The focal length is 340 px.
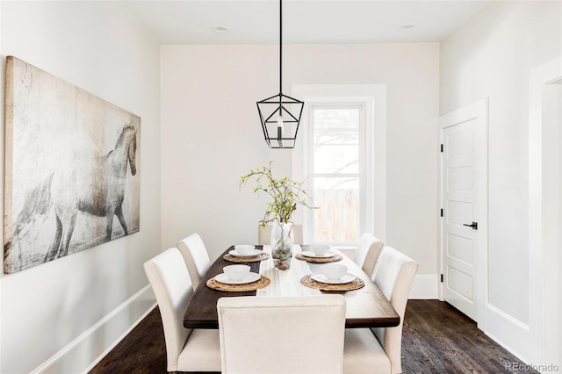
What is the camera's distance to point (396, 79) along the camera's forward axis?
384 centimetres

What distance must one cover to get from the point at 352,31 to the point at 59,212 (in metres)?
3.05

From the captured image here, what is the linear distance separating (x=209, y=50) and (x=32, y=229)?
9.02 feet

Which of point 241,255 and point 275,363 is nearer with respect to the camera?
point 275,363

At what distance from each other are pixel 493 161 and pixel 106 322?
11.1ft

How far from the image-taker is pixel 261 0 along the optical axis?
9.45ft

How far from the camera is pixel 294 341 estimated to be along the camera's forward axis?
122 centimetres

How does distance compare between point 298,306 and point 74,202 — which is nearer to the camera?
point 298,306

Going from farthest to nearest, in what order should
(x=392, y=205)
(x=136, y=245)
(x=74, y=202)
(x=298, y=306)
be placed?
(x=392, y=205) > (x=136, y=245) > (x=74, y=202) > (x=298, y=306)

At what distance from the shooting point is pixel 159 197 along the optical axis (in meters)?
3.85

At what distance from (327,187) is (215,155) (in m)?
1.36

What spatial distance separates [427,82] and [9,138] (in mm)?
3775

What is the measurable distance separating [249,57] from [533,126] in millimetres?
2776

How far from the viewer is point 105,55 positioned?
8.73 ft

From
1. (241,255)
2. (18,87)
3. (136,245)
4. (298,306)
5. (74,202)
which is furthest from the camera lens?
(136,245)

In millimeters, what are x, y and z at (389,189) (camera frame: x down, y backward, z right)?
(25, -3844, 1214)

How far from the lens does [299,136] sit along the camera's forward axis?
3887mm

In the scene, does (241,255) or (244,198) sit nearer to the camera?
(241,255)

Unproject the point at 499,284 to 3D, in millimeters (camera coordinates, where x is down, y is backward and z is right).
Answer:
(796, -2793, 1775)

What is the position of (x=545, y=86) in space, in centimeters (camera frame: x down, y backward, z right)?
(-68, -232, 179)

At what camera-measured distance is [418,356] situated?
2.54m

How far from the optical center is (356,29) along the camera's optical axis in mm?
3449

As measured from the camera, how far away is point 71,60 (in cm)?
222
